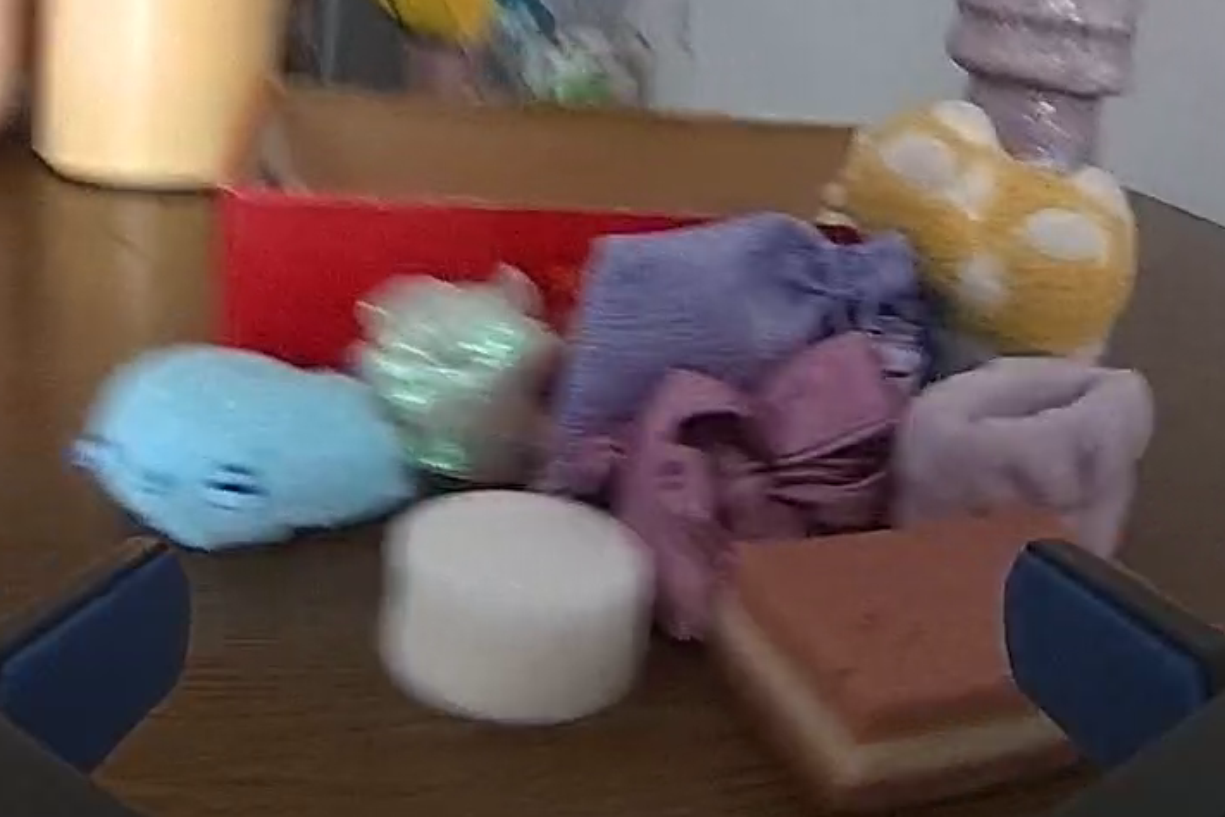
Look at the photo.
> Would you say the white round foam puck is narrower than 26 mm?
No
> Compared with the brown layered sponge block seen at (896, 659), which side is the white round foam puck on in the image, left or right?
Left
